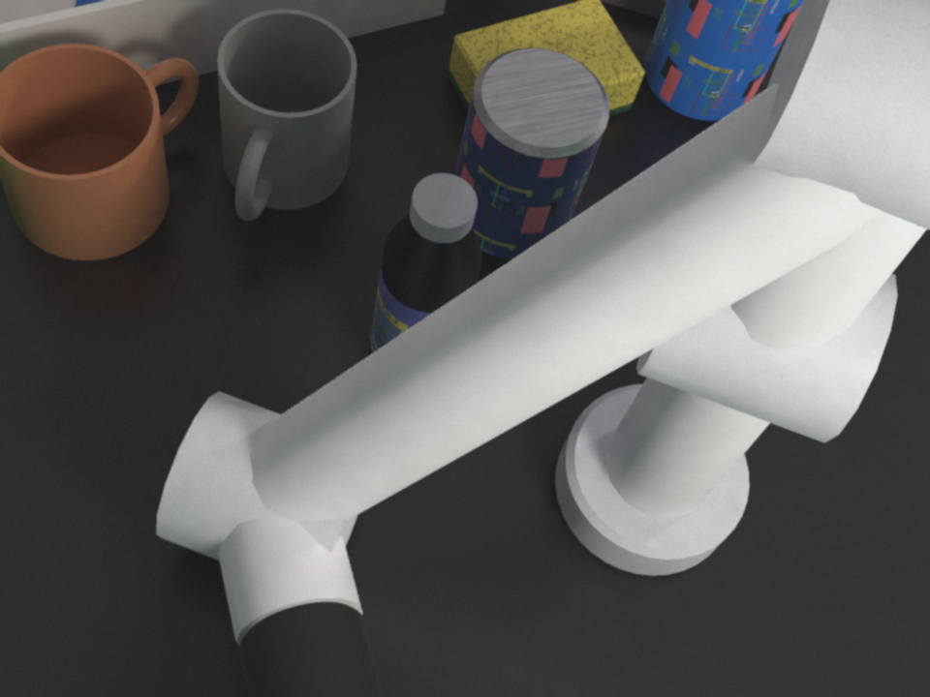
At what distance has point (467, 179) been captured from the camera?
71.2cm

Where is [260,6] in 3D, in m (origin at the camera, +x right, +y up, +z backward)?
(-0.122, 0.204, -0.757)

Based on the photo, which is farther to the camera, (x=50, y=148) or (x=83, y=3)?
(x=83, y=3)

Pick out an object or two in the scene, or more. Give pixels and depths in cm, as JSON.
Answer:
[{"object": "bottle", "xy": [426, 257], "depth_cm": 59.6}]

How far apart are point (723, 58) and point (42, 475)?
458 millimetres

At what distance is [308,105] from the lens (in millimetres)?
774

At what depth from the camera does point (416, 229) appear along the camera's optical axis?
58.6 centimetres

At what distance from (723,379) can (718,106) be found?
13.65 inches

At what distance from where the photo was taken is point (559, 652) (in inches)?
25.57

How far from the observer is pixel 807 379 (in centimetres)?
49.6

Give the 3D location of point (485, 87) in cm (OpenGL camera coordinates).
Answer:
(1.1, 13.8, -67.2)

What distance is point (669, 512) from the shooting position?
64.7cm

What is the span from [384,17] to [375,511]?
331 mm

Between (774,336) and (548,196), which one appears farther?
(548,196)

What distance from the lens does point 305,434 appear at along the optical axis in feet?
1.827

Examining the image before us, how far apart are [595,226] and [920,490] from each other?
14.11 inches

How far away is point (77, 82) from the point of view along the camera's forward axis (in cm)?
71.2
